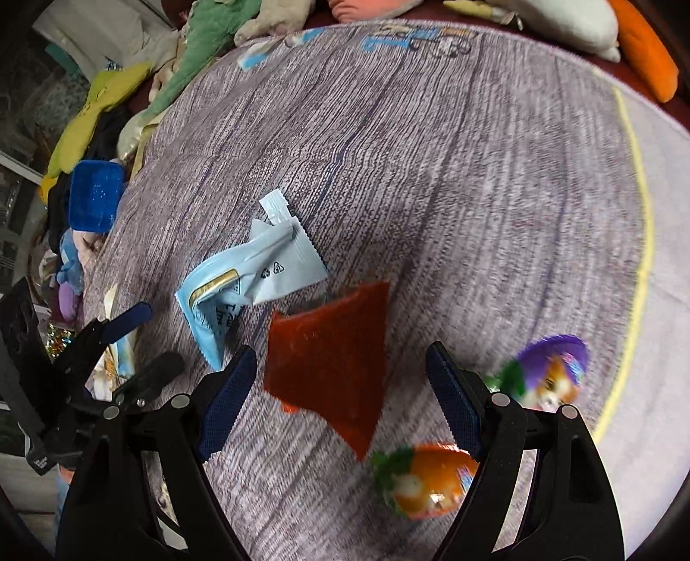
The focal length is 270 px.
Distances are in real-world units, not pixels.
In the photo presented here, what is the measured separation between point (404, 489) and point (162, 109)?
0.786 metres

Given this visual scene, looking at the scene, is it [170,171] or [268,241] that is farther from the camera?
[170,171]

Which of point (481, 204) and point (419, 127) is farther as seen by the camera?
point (419, 127)

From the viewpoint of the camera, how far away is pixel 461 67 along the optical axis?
170 millimetres

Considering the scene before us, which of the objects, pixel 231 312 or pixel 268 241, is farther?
pixel 231 312

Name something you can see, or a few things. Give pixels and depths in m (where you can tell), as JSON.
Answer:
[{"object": "orange-green round packet", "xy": [425, 479], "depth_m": 0.103}, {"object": "orange-red wrapper", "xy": [332, 366]}, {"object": "blue tray", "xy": [92, 201]}, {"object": "blue wrapper", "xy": [250, 281], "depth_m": 0.147}]

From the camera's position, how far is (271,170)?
0.684ft

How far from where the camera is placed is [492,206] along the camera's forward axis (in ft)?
0.461

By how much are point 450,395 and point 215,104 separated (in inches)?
16.88

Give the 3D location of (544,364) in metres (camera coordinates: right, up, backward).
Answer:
(0.102, -0.044, -0.099)

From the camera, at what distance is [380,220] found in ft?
0.542

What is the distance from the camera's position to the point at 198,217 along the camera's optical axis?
237 mm

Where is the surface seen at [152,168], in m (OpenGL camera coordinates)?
(-0.301, 0.174, -0.316)

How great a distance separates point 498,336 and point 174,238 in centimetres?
30.3

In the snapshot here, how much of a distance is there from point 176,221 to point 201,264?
0.547 feet

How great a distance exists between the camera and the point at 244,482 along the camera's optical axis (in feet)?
0.480

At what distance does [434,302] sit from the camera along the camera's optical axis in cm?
14.2

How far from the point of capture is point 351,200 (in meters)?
0.176
